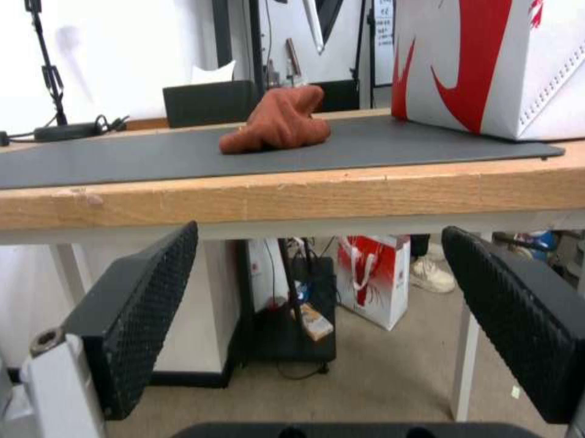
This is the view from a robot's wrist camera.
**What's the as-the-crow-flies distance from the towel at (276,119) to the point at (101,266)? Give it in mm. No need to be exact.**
about 1014 mm

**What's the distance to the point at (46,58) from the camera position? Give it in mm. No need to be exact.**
about 799 mm

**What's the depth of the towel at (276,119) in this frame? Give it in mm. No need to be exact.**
about 310 mm

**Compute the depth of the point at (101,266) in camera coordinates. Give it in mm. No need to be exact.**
about 1052 mm

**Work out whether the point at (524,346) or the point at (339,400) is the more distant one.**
the point at (339,400)

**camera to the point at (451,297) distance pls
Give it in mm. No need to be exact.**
about 1420 mm

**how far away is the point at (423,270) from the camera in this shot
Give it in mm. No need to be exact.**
about 1557 mm

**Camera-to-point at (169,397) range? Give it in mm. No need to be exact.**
about 1108 mm

